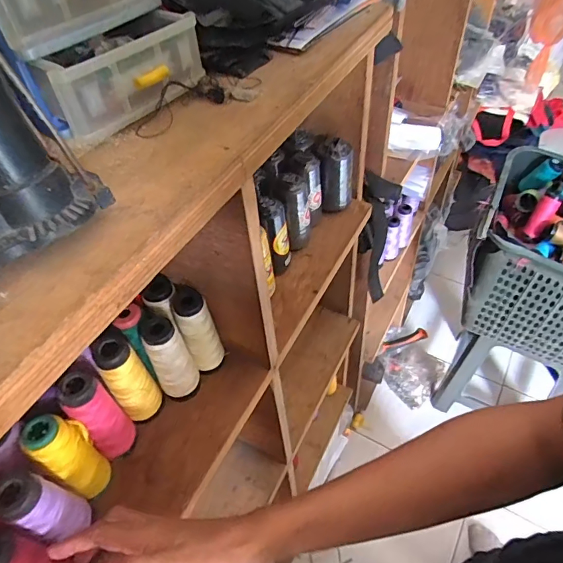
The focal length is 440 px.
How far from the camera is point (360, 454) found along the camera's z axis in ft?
4.886

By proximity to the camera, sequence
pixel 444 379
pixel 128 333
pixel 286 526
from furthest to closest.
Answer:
pixel 444 379, pixel 128 333, pixel 286 526

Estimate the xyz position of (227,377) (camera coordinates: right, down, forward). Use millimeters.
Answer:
(-63, 111, 514)

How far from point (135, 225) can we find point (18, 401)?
0.110 metres

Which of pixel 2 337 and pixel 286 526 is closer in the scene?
pixel 2 337

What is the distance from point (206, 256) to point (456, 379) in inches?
45.94

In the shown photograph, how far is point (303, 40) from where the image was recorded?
0.409 m

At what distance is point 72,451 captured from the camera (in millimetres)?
386

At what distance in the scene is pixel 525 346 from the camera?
1060 mm

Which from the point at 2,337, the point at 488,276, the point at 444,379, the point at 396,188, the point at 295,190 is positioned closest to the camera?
the point at 2,337

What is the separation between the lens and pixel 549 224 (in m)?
0.969

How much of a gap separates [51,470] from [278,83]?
1.236ft

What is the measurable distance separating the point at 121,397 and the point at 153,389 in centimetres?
3.2

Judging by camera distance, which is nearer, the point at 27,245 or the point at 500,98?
the point at 27,245

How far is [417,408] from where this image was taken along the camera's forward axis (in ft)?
4.942

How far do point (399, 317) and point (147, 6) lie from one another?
1412mm

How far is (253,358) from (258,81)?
0.983 feet

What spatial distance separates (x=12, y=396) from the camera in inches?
8.04

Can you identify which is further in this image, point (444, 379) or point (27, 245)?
point (444, 379)

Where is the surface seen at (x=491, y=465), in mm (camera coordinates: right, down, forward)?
(170, 148, 356)

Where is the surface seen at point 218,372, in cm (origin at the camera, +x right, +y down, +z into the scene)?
(-7.3, 10.5, 51.4)

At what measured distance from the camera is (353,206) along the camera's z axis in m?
0.693

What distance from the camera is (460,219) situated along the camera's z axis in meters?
1.961
